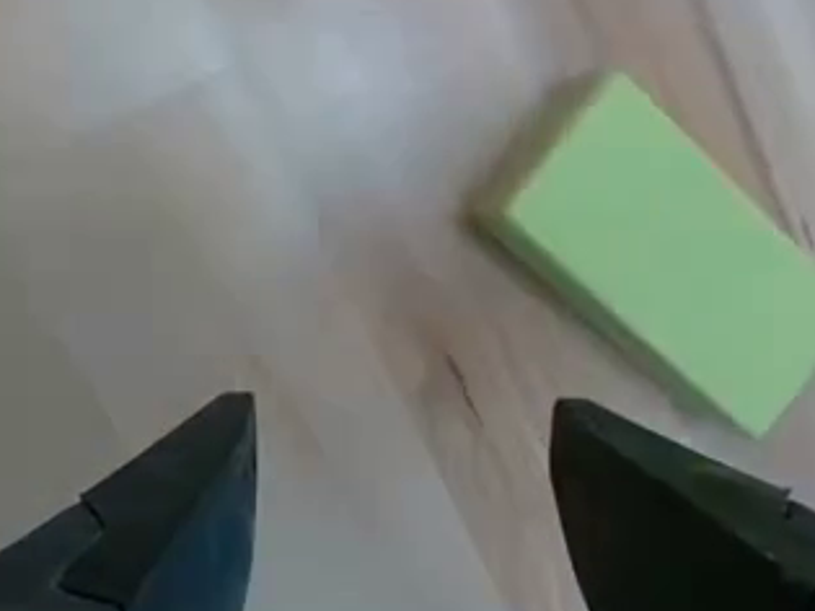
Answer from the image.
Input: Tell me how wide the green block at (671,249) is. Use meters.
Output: 0.033 meters
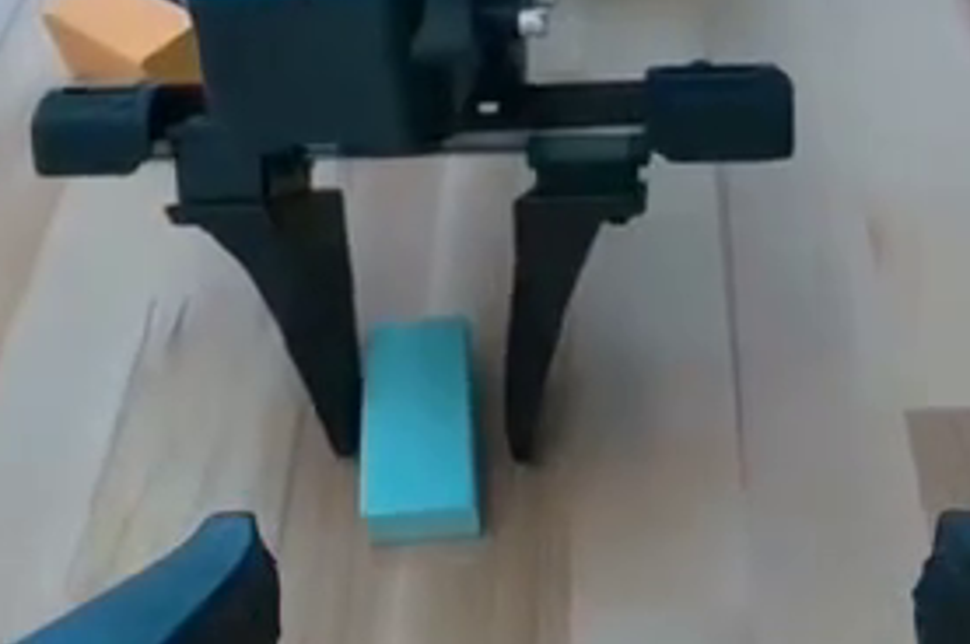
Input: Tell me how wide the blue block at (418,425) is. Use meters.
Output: 0.031 meters
